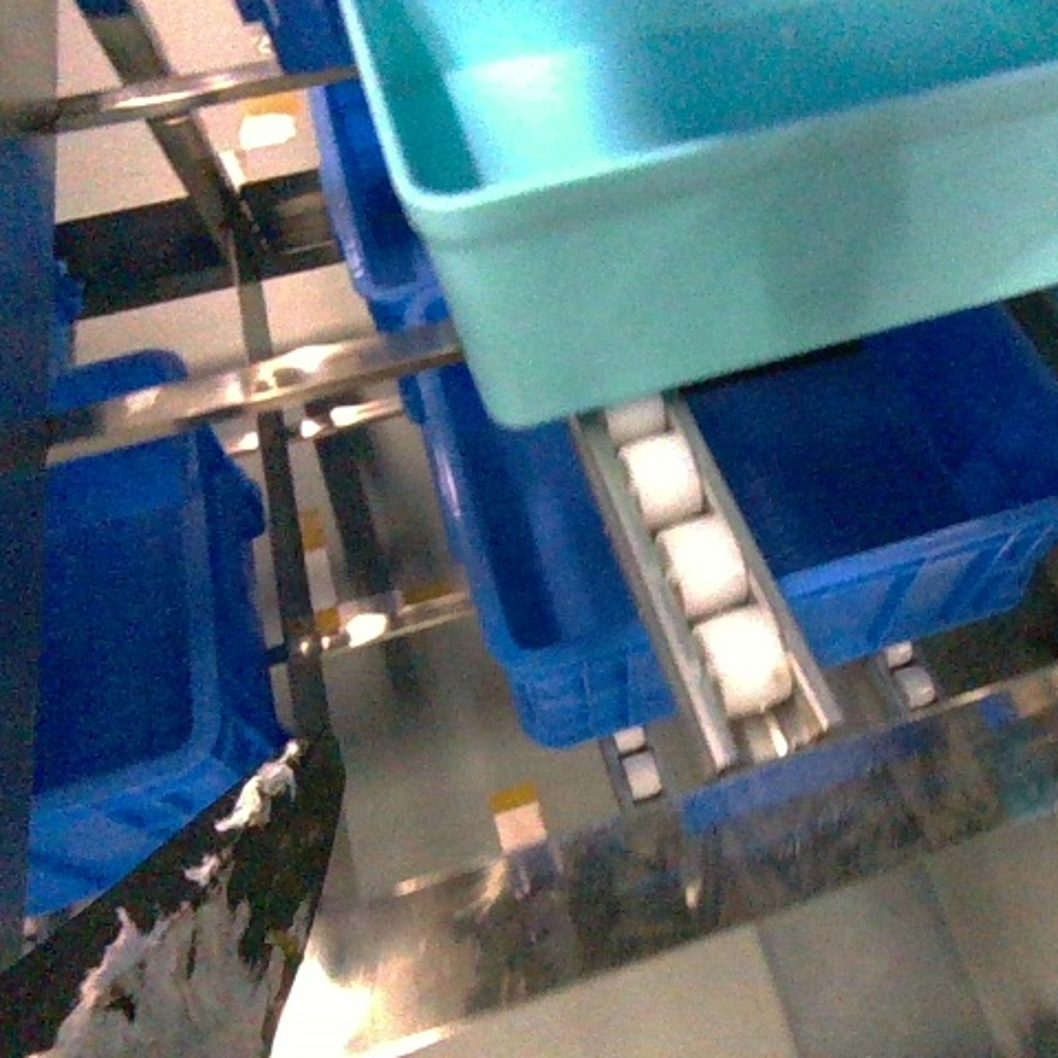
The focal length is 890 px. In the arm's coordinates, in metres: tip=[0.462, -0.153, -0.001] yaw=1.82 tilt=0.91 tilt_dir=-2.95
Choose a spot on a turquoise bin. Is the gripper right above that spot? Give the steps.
Turquoise bin: at (657, 192)
Going straight down, the gripper lands at: (645, 828)
Offset right in the picture ≈ 0.004 m
Offset up in the picture ≈ 0.151 m
Picture right, in the arm's axes = (cos(yaw), sin(yaw)) = (cos(1.82), sin(1.82)) = (-0.247, 0.969)
Picture up, in the arm's axes = (-sin(yaw), cos(yaw)) = (-0.969, -0.247)
Move = offset right × picture right + offset up × picture up = 0.004 × (-0.247, 0.969) + 0.151 × (-0.969, -0.247) = (-0.147, -0.033) m
Goal = tip + move = (0.462, -0.153) + (-0.147, -0.033) = (0.315, -0.186) m
Distance to move = √((-0.147)² + (-0.033)²) = 0.151 m
Lined up (within 0.02 m)? 0.151 ≥ 0.02, so no
